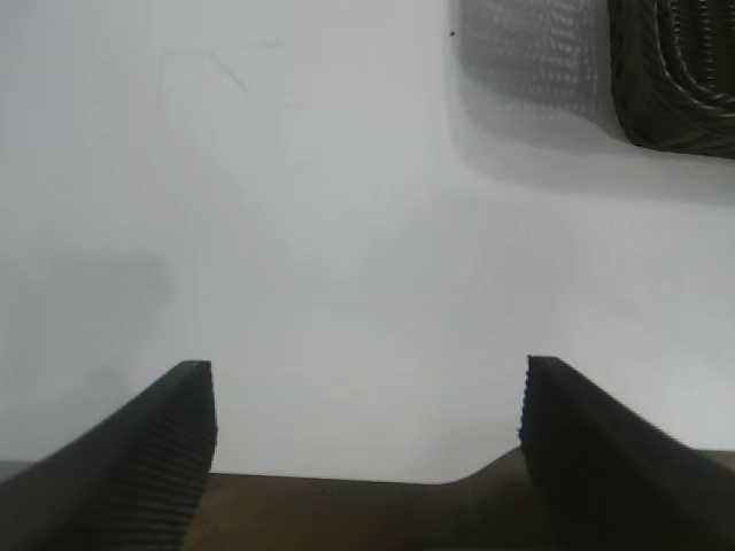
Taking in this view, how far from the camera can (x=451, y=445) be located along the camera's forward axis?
1.003 feet

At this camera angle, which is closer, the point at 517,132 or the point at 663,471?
the point at 663,471

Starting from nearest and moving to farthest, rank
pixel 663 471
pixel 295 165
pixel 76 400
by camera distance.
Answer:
pixel 663 471 → pixel 76 400 → pixel 295 165

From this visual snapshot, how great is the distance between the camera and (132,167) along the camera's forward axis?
33.8 centimetres

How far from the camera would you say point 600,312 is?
1.091 feet

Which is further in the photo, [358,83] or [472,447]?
[358,83]

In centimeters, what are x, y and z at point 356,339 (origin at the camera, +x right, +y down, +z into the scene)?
(-1.0, 4.2, 31.8)

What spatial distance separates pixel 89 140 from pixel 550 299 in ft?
0.909

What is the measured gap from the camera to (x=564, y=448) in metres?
0.105

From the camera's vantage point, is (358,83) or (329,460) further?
(358,83)

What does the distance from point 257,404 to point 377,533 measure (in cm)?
8.6

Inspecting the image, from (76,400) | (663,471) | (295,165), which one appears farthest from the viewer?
(295,165)

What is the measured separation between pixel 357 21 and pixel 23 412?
0.292 metres

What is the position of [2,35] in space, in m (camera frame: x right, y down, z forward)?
(-0.223, -0.135, 0.359)

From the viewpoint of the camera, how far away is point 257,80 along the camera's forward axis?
0.361 meters

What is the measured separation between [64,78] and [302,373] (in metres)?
0.225

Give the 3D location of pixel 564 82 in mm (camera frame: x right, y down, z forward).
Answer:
(120, -113, 375)

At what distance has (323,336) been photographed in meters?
0.317

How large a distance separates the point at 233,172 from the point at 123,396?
0.134m

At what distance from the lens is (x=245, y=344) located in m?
0.313

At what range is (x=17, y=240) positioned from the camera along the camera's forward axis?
0.320 meters

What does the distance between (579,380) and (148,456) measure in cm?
7.5

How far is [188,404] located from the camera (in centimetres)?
10.4
